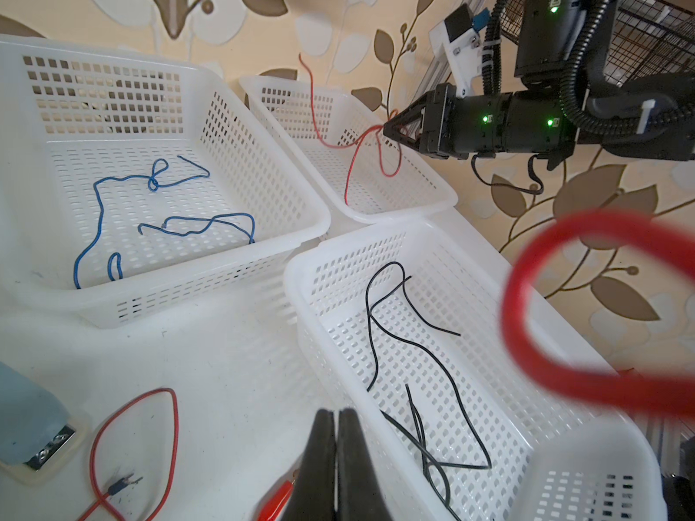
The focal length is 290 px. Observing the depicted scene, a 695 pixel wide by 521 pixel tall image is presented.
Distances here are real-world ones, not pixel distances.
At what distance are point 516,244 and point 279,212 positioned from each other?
1.959 feet

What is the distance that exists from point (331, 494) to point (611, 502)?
36.1 cm

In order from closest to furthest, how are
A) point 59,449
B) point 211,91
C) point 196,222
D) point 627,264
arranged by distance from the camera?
point 59,449
point 196,222
point 211,91
point 627,264

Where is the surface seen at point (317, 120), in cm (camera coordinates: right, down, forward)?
(-6.5, -27.5, 61.0)

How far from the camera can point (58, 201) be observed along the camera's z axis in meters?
0.31

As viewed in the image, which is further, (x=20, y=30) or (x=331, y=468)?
(x=20, y=30)

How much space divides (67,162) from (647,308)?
96.2cm

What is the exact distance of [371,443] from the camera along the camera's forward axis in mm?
256

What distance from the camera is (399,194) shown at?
1.858 ft

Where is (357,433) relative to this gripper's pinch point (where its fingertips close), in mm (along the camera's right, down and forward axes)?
(7, -7, -14)

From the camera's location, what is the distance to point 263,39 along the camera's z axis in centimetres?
47.2

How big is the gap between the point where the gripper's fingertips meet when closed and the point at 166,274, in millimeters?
176

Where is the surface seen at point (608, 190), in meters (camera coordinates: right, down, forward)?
(0.501, -0.126, 0.578)

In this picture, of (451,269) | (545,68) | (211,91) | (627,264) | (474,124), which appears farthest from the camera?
(627,264)

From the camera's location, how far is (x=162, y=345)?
275mm

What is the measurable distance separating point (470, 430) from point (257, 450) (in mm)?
246

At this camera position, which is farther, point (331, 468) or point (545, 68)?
point (545, 68)

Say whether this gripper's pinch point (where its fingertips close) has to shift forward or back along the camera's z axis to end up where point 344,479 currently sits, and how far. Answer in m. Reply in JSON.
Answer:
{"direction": "back", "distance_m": 0.029}

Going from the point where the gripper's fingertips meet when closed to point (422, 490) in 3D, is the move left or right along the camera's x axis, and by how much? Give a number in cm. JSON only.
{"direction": "right", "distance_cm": 5.2}

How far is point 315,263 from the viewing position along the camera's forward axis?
28.3cm

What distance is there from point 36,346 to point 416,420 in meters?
0.36

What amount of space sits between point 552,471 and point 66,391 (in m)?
0.48

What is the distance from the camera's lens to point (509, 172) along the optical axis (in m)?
0.69

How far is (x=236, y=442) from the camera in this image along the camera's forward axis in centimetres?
25.2

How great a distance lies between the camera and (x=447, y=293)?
41.1 cm

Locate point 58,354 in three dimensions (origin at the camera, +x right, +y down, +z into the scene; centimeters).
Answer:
(-24.5, 7.5, 23.7)

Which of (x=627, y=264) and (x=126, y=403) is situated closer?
(x=126, y=403)
